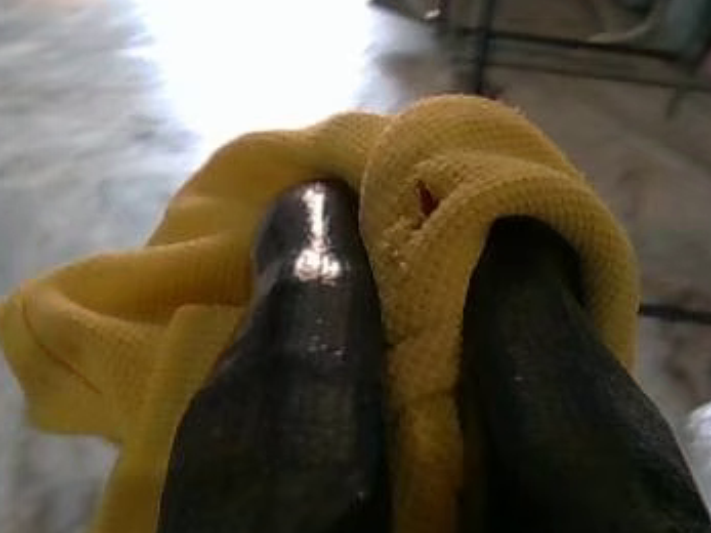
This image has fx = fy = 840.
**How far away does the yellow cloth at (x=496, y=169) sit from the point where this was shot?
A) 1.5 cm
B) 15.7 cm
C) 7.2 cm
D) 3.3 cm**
C

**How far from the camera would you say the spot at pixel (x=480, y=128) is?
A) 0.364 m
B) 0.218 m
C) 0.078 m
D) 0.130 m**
C

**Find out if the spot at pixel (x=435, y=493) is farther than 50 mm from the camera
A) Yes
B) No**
A

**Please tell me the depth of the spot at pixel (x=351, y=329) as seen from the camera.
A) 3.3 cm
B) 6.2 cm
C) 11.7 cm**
B

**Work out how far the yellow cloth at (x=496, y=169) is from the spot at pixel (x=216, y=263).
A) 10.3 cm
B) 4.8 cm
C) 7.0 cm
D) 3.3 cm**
B

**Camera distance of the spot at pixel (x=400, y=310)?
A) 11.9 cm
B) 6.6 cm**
B

